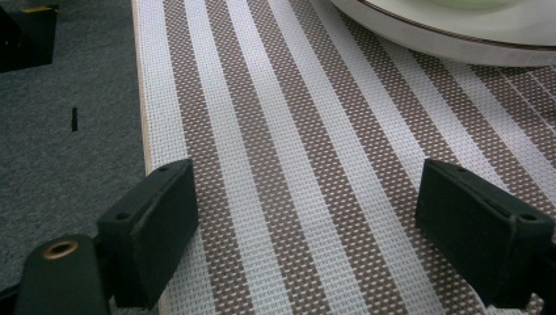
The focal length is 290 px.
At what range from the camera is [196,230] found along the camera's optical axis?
10.0 centimetres

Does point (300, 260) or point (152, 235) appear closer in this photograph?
point (152, 235)

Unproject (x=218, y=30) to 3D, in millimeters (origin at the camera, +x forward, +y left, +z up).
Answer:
(149, 32, 66)

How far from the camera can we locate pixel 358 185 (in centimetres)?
10.8

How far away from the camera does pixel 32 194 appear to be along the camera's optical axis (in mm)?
792

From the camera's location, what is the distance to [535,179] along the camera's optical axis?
4.30 inches

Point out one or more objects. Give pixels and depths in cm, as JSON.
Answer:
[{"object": "plate", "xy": [453, 36], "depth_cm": 9.9}]

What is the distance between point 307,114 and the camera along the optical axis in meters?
0.12

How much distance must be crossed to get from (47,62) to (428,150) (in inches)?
52.49

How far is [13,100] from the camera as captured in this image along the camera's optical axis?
0.95 meters

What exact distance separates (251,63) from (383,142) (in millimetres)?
72

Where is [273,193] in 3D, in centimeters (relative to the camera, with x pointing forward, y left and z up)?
(10.7, 0.2, -1.4)

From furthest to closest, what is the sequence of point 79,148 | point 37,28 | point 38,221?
1. point 37,28
2. point 79,148
3. point 38,221

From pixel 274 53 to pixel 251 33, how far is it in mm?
19

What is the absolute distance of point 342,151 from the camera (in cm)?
11.5

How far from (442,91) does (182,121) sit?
0.12 m

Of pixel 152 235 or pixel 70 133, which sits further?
pixel 70 133

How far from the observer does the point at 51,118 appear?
0.92m
